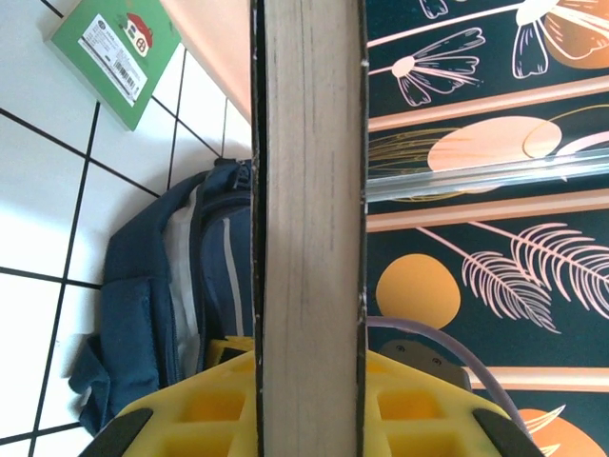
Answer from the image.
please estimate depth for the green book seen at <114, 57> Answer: Estimated at 31.8cm.
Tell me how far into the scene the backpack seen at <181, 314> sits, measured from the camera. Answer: Looks like 29.4cm.
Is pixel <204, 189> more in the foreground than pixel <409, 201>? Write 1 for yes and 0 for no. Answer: 1
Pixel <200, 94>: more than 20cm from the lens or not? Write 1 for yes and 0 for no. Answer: 1
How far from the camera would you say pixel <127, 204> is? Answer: The depth is 34.0cm.
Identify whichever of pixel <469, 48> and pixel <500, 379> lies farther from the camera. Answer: It would be pixel <500, 379>.
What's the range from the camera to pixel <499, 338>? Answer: The depth is 76.5cm.
